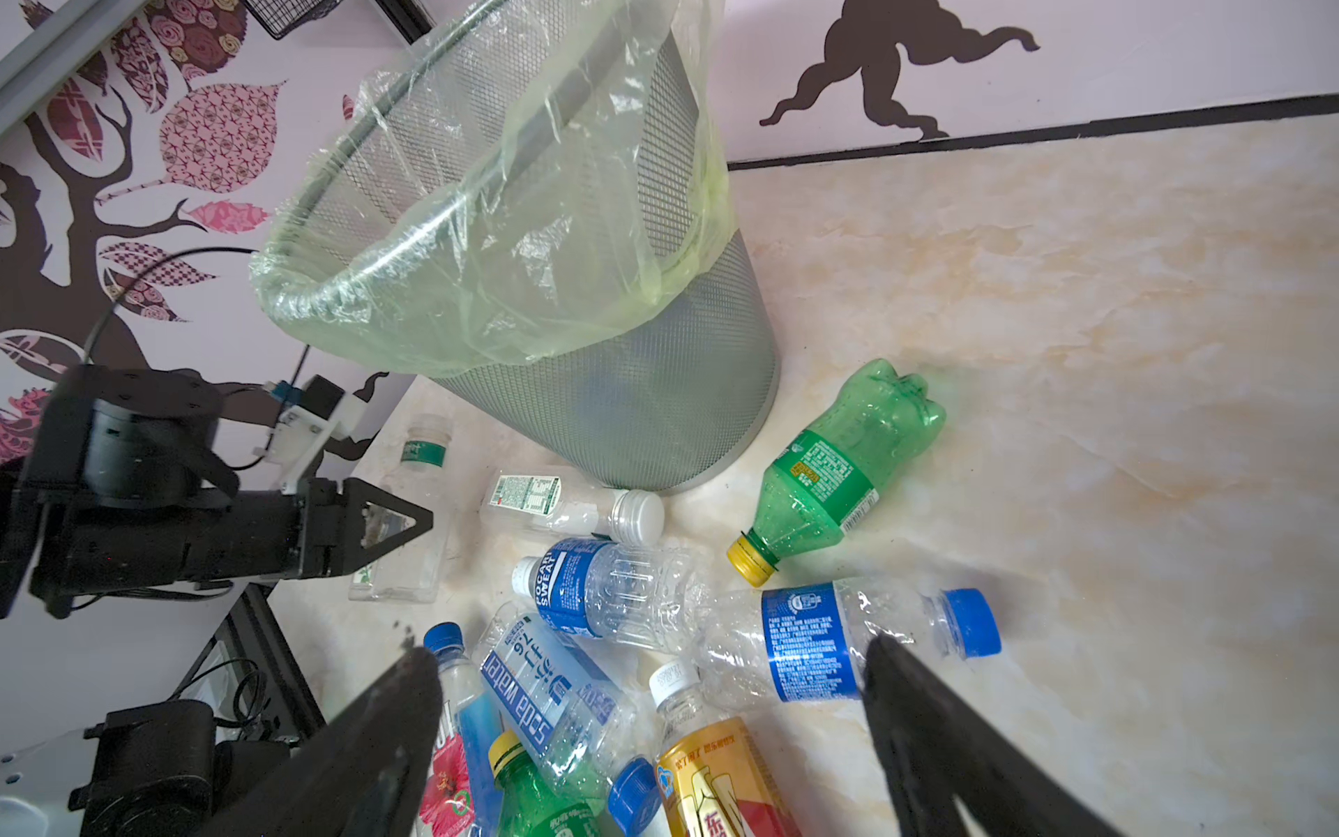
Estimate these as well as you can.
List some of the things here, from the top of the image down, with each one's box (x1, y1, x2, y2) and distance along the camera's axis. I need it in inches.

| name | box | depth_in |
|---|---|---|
| mesh trash can | [272, 0, 779, 491] | 12.0 |
| plastic trash bag | [252, 0, 736, 377] | 6.4 |
| green plastic bottle | [727, 359, 945, 587] | 11.1 |
| clear plastic bottle | [481, 465, 665, 546] | 14.8 |
| clear plastic bottle | [513, 538, 706, 654] | 11.8 |
| clear plastic bottle | [696, 578, 1001, 710] | 9.7 |
| clear plastic bottle | [476, 603, 660, 835] | 11.2 |
| clear plastic bottle | [414, 622, 503, 837] | 12.0 |
| clear plastic bottle | [649, 658, 801, 837] | 9.4 |

